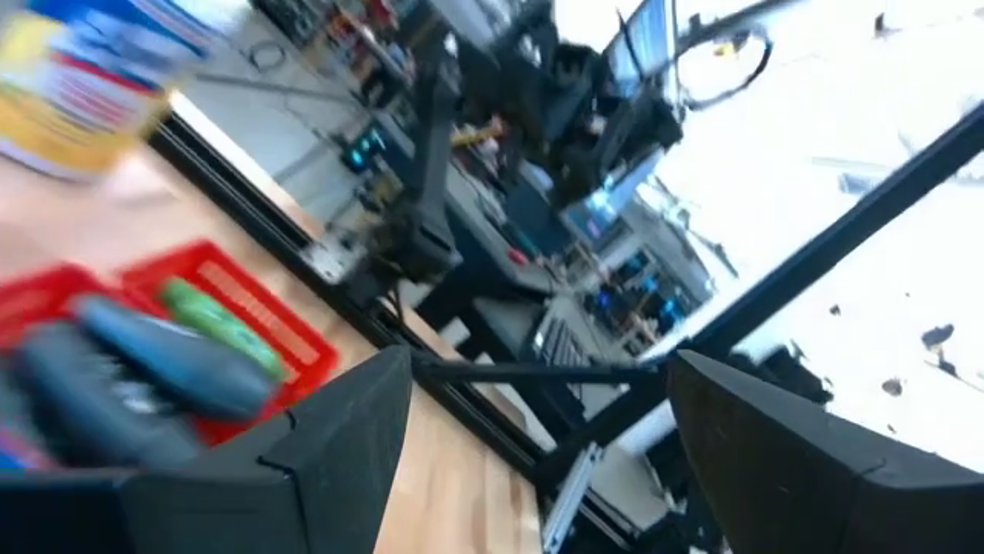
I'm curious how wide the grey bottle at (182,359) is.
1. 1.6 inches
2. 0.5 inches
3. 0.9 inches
1
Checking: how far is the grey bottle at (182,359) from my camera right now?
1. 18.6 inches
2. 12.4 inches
2
